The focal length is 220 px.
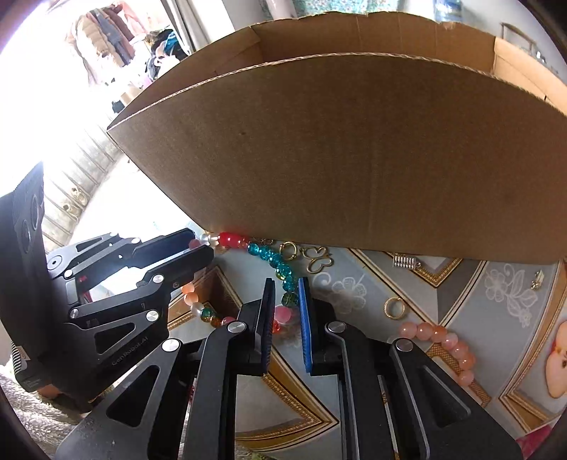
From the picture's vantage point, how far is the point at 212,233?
16.5 centimetres

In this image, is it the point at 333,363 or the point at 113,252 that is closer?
the point at 333,363

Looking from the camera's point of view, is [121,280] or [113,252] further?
[121,280]

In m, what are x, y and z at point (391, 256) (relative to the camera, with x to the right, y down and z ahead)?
(0.063, 0.014, 0.124)

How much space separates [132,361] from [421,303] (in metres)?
0.16

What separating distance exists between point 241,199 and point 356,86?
82mm

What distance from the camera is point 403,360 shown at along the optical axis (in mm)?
57

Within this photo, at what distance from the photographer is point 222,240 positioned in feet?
0.51

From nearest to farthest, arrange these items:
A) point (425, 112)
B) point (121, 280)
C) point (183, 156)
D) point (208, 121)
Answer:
point (425, 112)
point (208, 121)
point (183, 156)
point (121, 280)

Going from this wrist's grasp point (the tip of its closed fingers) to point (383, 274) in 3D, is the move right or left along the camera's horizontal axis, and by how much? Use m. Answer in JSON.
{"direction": "right", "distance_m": 0.055}

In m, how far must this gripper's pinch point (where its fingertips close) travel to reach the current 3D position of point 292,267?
0.02

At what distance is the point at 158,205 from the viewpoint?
209 mm

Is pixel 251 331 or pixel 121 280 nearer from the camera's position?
pixel 251 331

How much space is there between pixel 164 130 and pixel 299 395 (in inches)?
5.94

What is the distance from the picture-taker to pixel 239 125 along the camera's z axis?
0.07 metres

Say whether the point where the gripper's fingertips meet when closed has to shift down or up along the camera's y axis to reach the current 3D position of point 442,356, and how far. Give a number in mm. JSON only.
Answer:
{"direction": "down", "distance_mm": 33}

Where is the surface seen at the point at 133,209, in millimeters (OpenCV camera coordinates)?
(-199, -30, 224)

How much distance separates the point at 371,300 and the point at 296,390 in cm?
6.7

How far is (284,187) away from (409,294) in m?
0.09

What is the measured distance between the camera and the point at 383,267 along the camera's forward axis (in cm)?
12.2

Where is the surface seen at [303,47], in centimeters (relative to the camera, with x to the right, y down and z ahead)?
(1.5, -19.9, 17.1)

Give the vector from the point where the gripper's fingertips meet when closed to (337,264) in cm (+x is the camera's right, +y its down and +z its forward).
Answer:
(2.9, -1.7, 0.2)

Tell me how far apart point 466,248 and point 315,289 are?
0.317ft

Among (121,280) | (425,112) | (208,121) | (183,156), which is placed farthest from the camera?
(121,280)

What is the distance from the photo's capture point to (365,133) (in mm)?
61

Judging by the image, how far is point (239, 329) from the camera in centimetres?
7.7

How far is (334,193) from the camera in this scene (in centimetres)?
9.1
